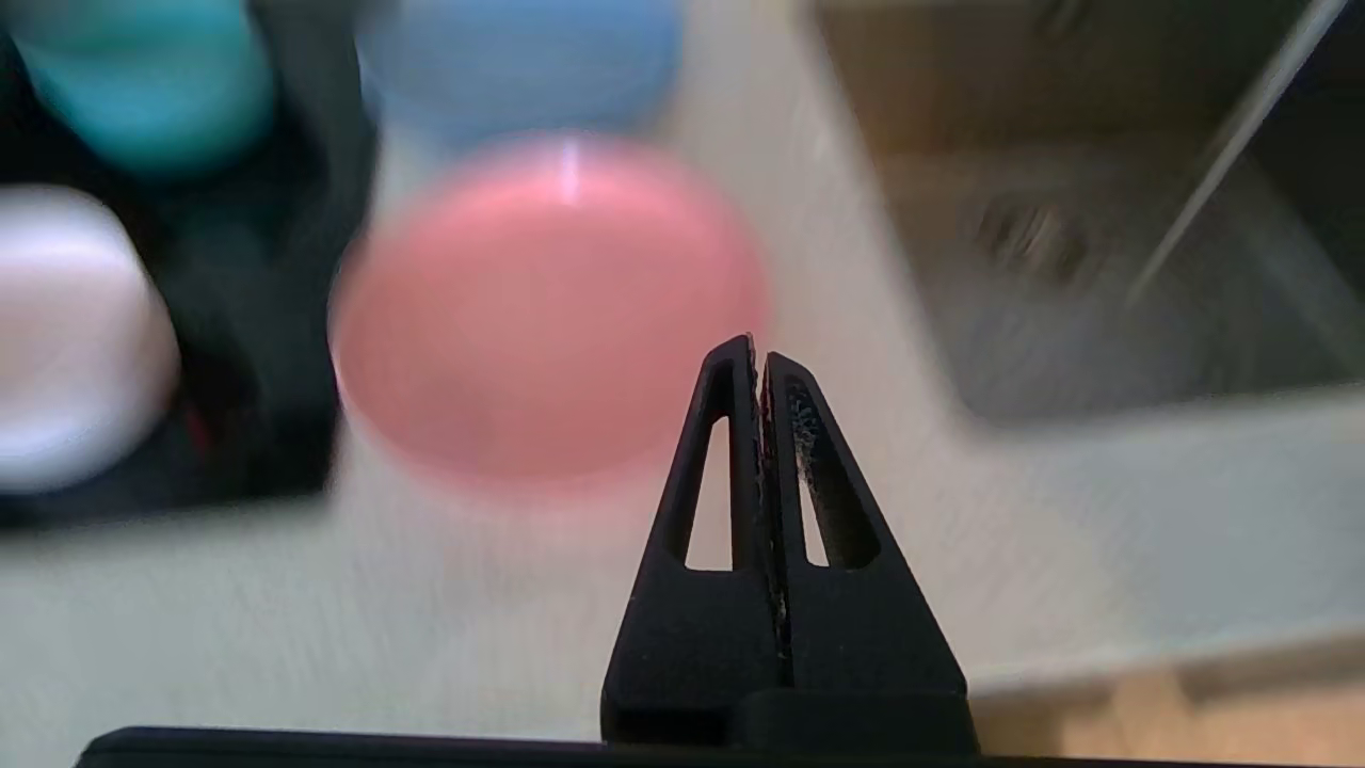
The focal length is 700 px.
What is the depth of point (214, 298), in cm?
37.3
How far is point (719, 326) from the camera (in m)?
0.349
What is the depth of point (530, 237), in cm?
39.2
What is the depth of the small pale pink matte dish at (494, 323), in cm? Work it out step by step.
Real size ~ 21.0 cm
Endpoints: (334, 359), (761, 264)
Apparent size = sqrt((761 - 334)**2 + (359 - 264)**2) = 437 px
Depth = focal length * real size / apparent size = 700 * 21.0 / 437 = 33.6 cm
